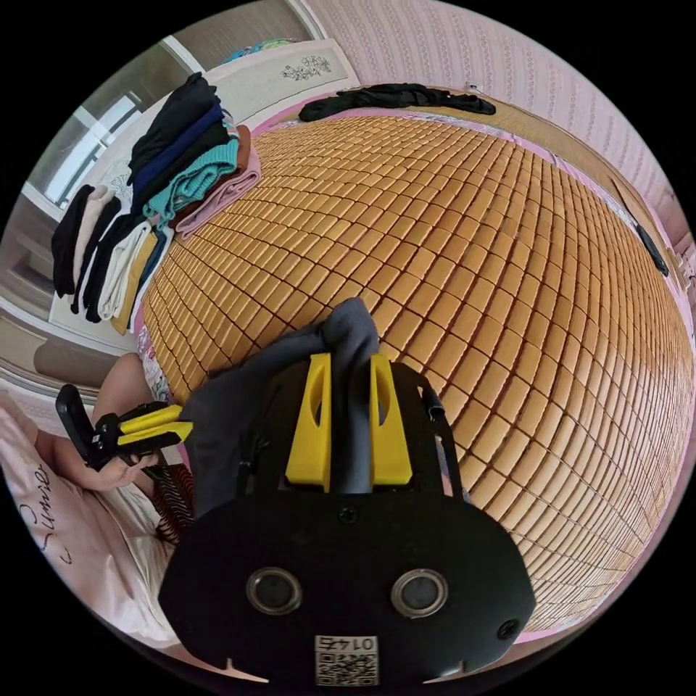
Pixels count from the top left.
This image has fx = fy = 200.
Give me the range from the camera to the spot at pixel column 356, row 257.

It's 20.4 cm away.

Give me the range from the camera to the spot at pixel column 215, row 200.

It's 30.6 cm away.

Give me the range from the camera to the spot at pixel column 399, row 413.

It's 7.9 cm away.

